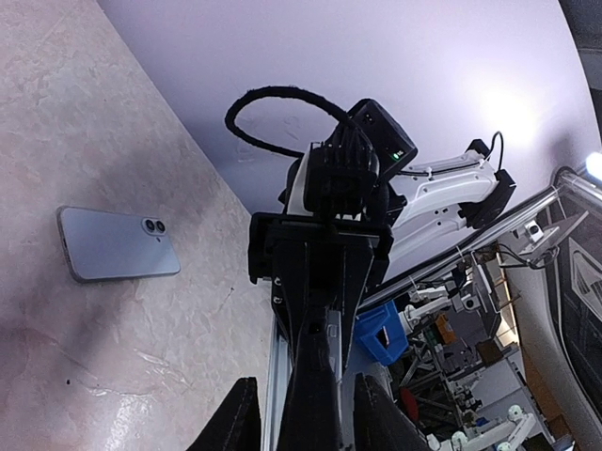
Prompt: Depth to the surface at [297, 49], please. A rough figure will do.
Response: It's roughly 59 centimeters from the lens.

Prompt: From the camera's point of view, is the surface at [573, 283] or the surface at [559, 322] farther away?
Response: That's the surface at [559, 322].

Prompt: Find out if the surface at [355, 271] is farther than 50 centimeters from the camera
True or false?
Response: false

